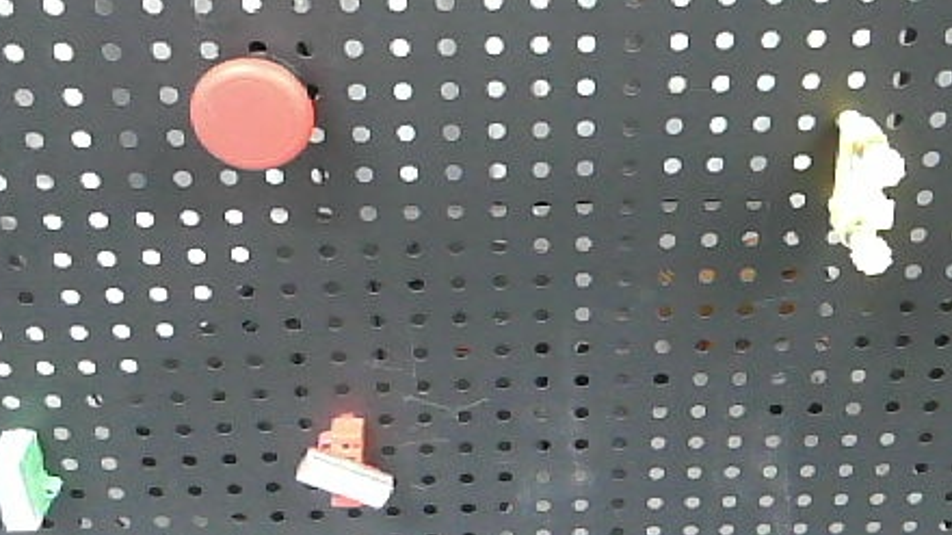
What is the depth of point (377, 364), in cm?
41.6
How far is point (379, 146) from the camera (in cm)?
37.5
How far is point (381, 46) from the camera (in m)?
0.358
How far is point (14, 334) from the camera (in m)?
0.403
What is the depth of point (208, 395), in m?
0.418
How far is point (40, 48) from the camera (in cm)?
35.5
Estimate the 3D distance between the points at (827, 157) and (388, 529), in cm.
24.1
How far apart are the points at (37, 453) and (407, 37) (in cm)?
22.6
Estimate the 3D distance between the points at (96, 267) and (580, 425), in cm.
19.6
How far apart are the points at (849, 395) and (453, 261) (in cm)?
17.1
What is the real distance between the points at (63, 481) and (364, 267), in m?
0.159
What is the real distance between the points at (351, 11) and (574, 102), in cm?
8.2
